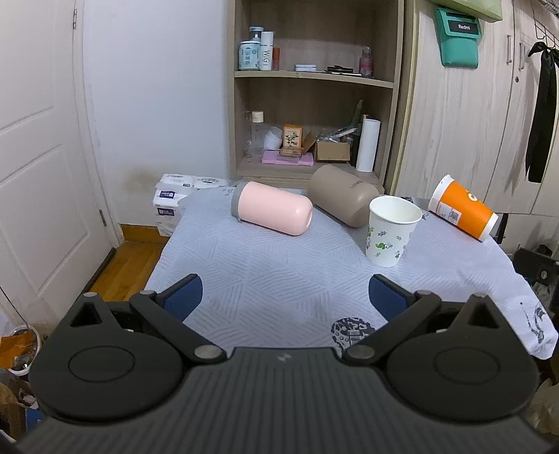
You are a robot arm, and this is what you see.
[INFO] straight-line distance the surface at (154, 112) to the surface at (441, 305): 51 inches.
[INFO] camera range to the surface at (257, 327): 10 inches.
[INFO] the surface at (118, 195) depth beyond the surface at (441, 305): 48 inches.
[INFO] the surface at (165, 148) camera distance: 45 inches.
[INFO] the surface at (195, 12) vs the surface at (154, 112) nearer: The surface at (195, 12).
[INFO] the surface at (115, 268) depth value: 50 inches.
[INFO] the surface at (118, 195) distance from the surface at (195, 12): 42 inches.
